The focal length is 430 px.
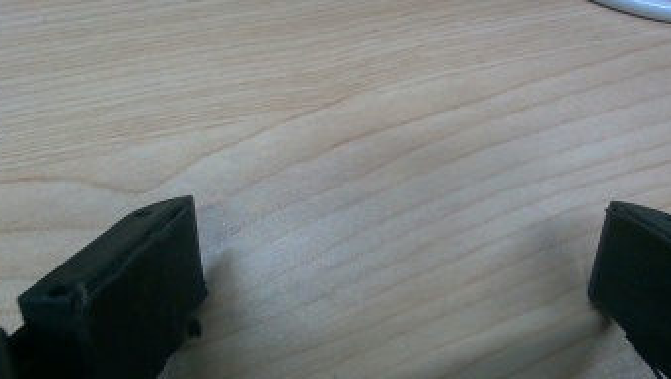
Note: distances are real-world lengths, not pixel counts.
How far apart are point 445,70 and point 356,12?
36 mm

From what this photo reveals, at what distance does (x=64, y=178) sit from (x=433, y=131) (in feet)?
0.330

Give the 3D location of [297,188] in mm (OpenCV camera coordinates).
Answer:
(-10, 0, 113)

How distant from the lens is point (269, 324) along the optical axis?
98mm

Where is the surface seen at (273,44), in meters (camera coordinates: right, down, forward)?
(-0.019, -0.045, 0.137)

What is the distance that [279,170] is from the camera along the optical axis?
0.381 feet

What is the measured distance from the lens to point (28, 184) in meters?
0.117

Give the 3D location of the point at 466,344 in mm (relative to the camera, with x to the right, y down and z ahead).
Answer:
(30, 35, 94)

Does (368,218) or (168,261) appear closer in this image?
(168,261)

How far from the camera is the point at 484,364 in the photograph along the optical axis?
0.301ft

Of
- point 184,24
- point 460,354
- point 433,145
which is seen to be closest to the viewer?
point 460,354

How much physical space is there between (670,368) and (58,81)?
0.164 metres

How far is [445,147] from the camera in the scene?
11.7 centimetres

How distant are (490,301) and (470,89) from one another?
0.205ft

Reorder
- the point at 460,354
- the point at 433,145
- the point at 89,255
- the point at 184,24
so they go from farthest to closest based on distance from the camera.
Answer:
the point at 184,24, the point at 433,145, the point at 460,354, the point at 89,255

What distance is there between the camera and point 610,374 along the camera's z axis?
0.089 m

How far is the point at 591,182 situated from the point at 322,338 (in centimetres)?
8.1

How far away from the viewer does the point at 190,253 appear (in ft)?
0.279

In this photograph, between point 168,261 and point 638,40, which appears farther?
point 638,40

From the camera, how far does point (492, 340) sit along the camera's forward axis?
0.308 ft

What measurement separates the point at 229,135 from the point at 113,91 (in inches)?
1.56

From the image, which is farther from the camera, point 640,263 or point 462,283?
point 462,283

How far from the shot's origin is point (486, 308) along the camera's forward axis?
9.7 cm
